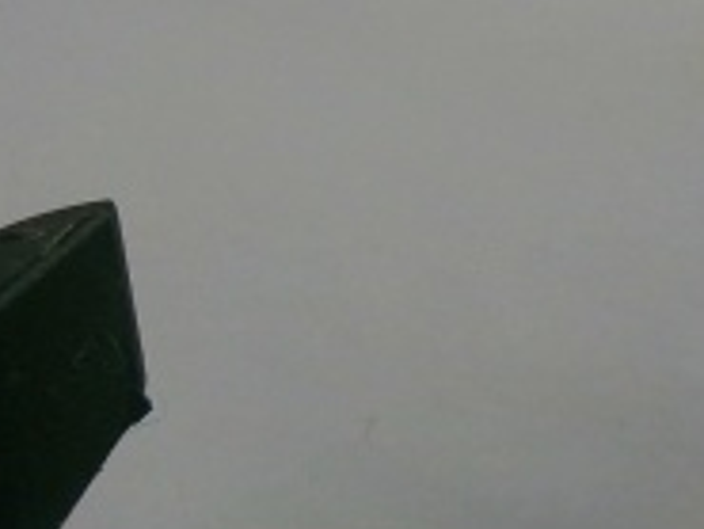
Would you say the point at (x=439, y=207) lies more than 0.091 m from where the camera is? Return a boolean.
True

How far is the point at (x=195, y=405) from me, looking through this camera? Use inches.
7 in, roughly.

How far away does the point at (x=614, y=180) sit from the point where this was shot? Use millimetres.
About 218 mm from the camera.

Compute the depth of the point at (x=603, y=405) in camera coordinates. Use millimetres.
I'd say 166 mm.

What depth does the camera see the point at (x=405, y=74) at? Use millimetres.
Maybe 277 mm.

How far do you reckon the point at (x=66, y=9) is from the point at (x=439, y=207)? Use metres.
Just about 0.21 m.

